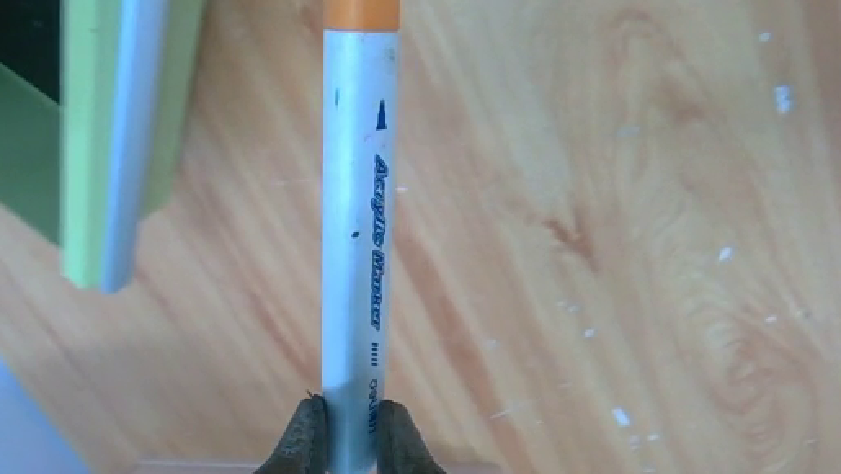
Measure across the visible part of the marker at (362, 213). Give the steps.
Real span ≈ 1.1 cm
Edge pixels: (324, 213), (391, 214)
Apparent span = √((391 - 324)² + (214 - 213)²) = 67 px
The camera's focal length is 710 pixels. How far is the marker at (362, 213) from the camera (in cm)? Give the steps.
Distance = focal length · real span / apparent span = 710 · 1.1 / 67 = 11.7 cm
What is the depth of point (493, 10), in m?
0.20
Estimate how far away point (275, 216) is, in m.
0.29
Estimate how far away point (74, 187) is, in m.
0.22
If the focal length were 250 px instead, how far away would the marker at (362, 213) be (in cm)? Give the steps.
Distance = focal length · real span / apparent span = 250 · 1.1 / 67 = 4.1 cm
